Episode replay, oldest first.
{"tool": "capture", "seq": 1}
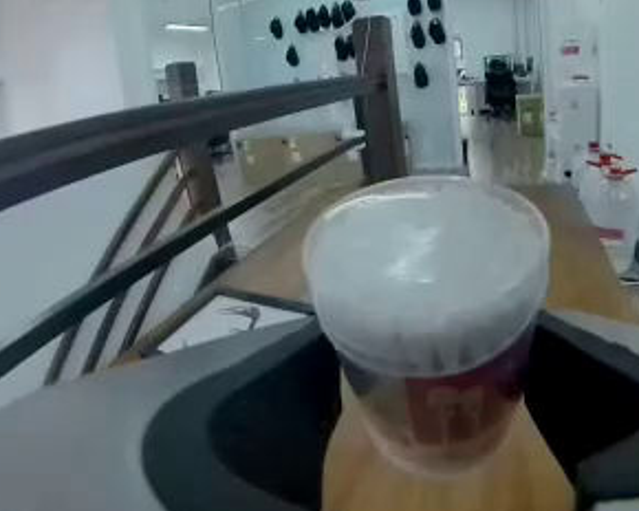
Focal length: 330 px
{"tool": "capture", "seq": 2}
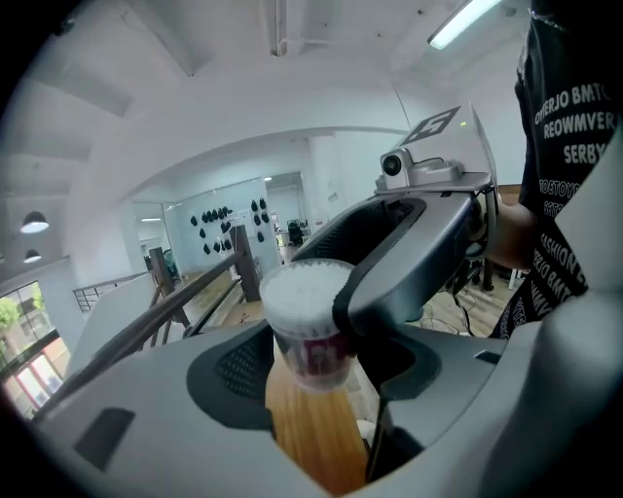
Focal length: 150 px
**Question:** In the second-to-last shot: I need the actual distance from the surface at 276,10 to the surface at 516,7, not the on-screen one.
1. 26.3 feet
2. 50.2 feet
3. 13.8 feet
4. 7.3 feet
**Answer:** 3.

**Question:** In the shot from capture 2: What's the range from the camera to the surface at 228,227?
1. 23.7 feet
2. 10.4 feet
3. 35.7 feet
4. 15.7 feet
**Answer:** 2.

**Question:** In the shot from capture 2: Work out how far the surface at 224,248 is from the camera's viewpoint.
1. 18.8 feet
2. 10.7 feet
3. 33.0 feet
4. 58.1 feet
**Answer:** 2.

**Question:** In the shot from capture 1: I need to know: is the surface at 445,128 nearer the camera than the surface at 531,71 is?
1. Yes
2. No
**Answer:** 1.

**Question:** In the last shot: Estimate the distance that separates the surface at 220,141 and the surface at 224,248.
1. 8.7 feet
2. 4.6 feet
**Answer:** 1.

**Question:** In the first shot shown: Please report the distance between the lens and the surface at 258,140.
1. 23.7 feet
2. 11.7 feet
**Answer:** 2.

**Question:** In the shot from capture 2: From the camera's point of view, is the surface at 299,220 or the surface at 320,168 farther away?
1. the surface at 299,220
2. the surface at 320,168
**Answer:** 1.

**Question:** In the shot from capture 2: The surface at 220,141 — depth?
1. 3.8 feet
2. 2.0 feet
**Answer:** 1.

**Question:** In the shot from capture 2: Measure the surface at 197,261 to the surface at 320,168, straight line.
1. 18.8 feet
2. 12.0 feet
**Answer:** 2.

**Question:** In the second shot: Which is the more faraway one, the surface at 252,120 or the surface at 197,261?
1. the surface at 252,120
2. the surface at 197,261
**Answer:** 2.

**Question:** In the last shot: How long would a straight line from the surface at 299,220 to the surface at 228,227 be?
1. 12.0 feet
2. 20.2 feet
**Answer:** 1.

